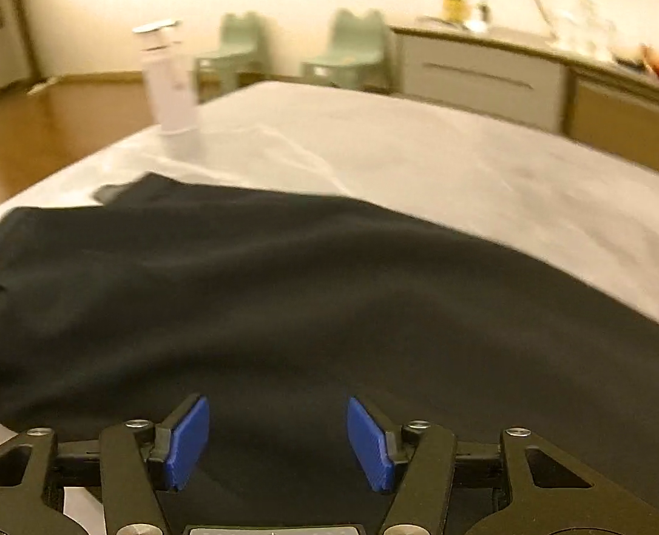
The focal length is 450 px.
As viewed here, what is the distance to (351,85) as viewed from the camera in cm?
169.4

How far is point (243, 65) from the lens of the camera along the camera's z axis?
2200 millimetres

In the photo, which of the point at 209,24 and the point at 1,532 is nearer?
the point at 1,532

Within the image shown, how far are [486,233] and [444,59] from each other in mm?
1295

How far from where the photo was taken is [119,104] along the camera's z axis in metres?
2.60

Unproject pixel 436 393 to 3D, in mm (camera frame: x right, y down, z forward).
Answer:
(49, 56, 194)

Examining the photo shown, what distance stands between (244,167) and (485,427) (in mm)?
350

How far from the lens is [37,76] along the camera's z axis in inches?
153.10

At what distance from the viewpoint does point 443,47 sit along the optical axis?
53.84 inches

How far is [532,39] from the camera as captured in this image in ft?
4.30

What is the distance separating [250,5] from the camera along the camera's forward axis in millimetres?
2137

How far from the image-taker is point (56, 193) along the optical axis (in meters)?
0.47

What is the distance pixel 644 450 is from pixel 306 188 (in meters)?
0.33

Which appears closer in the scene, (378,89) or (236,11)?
(378,89)

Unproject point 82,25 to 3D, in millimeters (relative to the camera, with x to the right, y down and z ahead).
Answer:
(-2083, -2205, 3134)

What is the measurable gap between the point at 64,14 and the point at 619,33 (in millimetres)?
4261

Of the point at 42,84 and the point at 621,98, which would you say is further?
the point at 42,84

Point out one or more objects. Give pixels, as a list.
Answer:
- dark trousers (299, 282)
